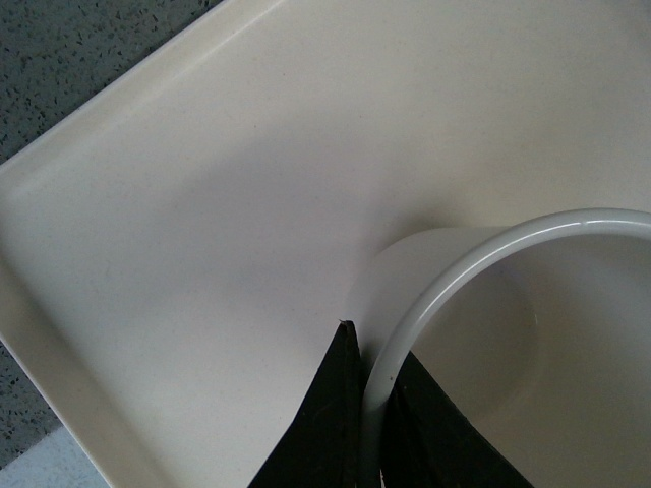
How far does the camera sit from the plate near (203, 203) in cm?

About 16.8 cm.

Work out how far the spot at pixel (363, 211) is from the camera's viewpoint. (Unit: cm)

About 16.8 cm.

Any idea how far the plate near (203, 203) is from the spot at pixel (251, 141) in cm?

About 3.3 cm.

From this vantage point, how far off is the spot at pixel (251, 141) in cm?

About 16.9 cm.

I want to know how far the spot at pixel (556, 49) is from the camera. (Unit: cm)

About 17.1 cm.

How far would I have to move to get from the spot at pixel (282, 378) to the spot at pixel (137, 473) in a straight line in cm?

About 6.9 cm.

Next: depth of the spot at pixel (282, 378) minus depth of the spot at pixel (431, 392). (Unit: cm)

About 9.1 cm.

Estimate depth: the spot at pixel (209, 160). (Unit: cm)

About 16.9 cm.

